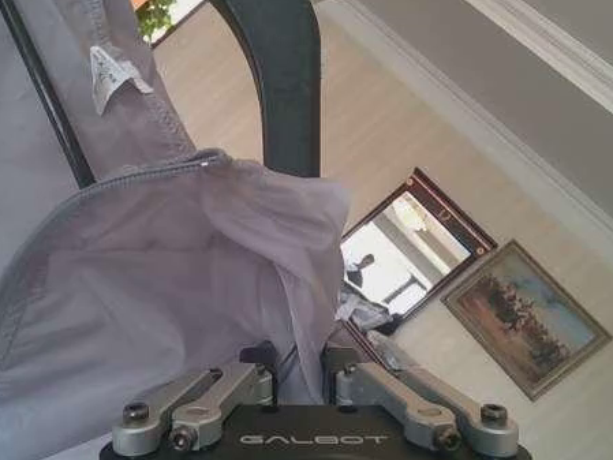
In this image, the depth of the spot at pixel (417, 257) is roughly 3.64 m.
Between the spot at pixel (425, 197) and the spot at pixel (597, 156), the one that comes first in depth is the spot at pixel (597, 156).
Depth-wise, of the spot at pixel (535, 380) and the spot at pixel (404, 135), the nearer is the spot at pixel (535, 380).
